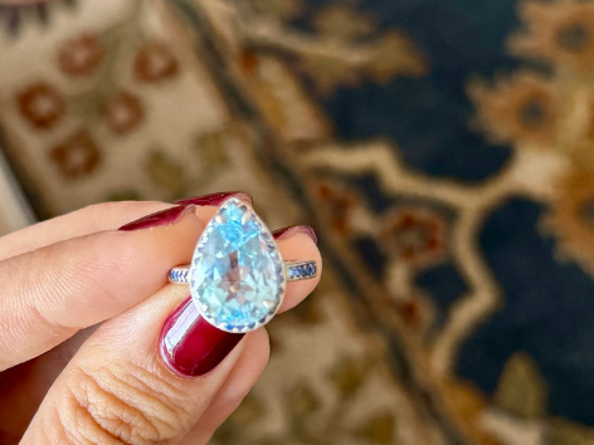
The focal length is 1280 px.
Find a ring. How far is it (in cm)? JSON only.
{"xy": [238, 270], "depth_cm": 16.5}
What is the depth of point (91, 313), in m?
0.17
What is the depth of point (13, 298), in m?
0.17
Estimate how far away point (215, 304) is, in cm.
16.4
